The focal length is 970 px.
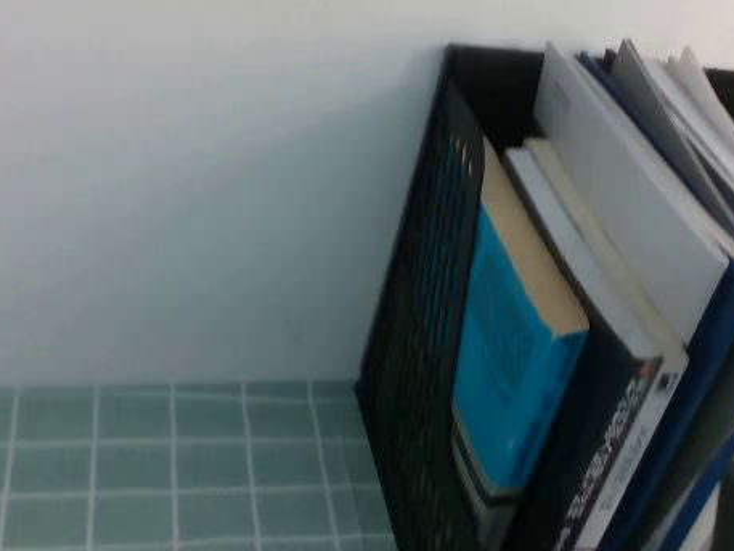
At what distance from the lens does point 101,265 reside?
2.072 feet

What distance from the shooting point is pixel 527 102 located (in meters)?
0.583

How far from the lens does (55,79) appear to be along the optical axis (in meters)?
0.543

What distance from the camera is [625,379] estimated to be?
0.417 metres

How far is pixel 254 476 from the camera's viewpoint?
25.93 inches

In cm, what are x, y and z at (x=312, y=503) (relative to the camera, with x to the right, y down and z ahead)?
(-3.6, 15.1, 64.9)

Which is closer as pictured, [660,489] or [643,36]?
[660,489]

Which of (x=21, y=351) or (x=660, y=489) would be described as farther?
(x=21, y=351)

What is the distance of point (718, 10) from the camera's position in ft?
1.944

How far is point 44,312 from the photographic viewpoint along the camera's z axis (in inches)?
25.39

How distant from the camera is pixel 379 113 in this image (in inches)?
23.59

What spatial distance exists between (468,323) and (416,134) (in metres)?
0.145

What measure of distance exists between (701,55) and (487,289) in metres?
0.237

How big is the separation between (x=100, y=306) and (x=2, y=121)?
147 mm

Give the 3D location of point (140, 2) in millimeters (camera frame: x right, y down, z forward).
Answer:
(-118, -143, 523)

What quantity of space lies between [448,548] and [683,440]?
0.164 meters

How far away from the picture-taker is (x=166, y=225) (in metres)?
0.622

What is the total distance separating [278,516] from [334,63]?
289 mm

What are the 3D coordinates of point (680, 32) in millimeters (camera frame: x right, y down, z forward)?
(194, -151, 599)

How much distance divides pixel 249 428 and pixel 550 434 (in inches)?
11.00

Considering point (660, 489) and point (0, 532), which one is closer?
point (660, 489)
